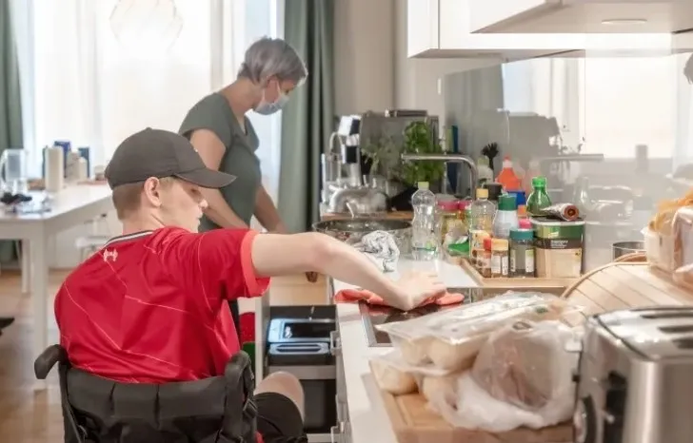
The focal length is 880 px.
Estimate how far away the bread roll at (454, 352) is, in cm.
112.4
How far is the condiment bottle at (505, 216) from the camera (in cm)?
219.5
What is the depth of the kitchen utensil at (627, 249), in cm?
179.3
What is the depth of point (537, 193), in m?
2.264
